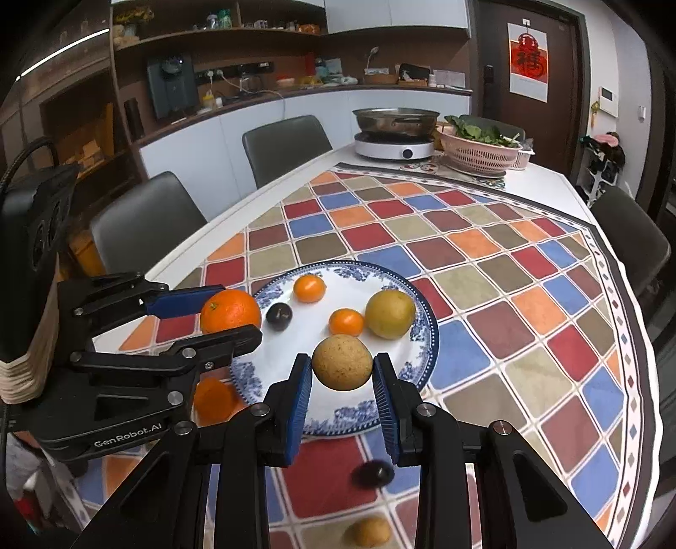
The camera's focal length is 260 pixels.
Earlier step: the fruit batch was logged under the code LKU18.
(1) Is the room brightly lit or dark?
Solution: Brightly lit
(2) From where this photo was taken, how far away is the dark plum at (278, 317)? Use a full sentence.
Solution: The photo places the dark plum at (278, 317) at a depth of 26.5 centimeters.
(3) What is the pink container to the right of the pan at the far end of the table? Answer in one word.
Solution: Basket
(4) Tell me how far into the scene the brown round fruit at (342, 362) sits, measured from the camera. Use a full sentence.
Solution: Relative to the camera, the brown round fruit at (342, 362) sits at a depth of 11.3 centimeters.
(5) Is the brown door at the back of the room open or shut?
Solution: Shut
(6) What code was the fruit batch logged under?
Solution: The fruit batch was logged under the code LKU18.
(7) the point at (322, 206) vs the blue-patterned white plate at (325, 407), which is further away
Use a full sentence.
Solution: Of the point at (322, 206) and the blue-patterned white plate at (325, 407), the more distant from the viewpoint is the point at (322, 206).
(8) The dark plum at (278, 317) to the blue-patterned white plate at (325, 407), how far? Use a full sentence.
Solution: The blue-patterned white plate at (325, 407) lies at a distance from the dark plum at (278, 317) of about 10.7 centimeters.
